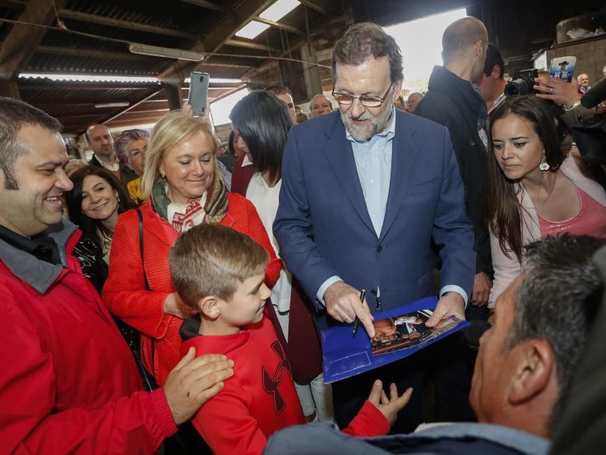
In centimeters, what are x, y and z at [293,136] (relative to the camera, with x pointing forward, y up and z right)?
(187, 49, -5)

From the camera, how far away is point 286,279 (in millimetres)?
2338

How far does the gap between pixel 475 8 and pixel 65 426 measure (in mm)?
10837

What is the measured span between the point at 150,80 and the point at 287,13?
4804mm

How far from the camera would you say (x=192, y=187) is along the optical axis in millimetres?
1969

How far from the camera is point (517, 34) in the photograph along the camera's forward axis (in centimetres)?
848

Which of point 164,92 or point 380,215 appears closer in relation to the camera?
point 380,215

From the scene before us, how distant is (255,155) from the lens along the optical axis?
241 centimetres

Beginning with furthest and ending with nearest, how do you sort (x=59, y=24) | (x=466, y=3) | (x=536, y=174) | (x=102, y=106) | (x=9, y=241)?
(x=102, y=106)
(x=466, y=3)
(x=59, y=24)
(x=536, y=174)
(x=9, y=241)

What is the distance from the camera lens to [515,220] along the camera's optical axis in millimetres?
2052

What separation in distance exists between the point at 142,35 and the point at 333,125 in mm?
9552

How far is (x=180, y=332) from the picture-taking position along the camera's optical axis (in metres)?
1.46

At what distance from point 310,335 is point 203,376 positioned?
109cm

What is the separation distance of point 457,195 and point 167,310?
5.08 ft

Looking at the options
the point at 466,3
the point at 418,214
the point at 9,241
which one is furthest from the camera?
the point at 466,3

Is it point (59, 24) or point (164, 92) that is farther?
point (164, 92)

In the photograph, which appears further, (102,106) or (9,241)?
(102,106)

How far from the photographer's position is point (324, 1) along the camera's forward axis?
10671 millimetres

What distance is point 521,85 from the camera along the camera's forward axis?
2.42m

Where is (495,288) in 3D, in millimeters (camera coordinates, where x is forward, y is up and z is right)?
(2111, -369, 1177)

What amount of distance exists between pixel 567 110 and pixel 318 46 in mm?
10811

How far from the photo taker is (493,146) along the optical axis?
7.05 ft

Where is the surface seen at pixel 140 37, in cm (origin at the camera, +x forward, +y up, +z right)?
(911, 493, -422)
